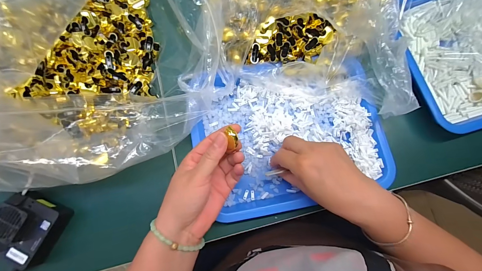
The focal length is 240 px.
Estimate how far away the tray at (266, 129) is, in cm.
36.4
